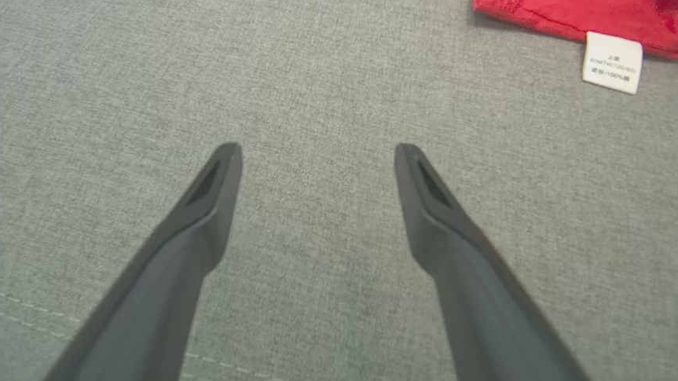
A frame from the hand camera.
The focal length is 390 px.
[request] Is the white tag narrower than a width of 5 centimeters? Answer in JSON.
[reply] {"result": true}
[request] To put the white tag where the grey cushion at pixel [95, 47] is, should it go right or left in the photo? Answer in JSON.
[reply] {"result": "left"}
